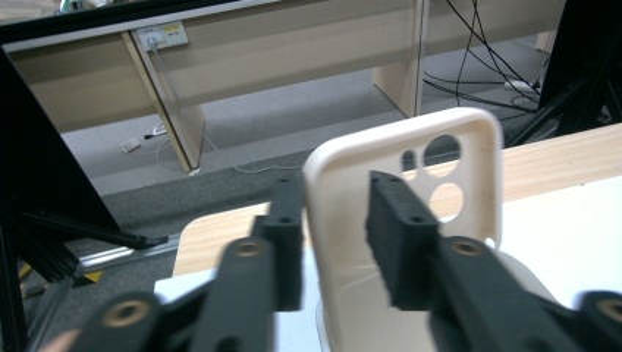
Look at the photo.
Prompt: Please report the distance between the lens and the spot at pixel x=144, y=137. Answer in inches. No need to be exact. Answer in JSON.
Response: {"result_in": 76}

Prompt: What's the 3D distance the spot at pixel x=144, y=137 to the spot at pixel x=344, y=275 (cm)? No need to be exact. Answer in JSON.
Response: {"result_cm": 211}

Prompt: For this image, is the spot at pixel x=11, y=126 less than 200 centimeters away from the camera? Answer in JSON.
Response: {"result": true}

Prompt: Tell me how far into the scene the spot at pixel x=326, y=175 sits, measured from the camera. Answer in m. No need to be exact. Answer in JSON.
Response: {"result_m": 0.10}

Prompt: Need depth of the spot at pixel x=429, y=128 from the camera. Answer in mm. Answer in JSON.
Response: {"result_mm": 103}

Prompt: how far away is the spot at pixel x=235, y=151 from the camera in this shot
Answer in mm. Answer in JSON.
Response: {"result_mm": 1706}

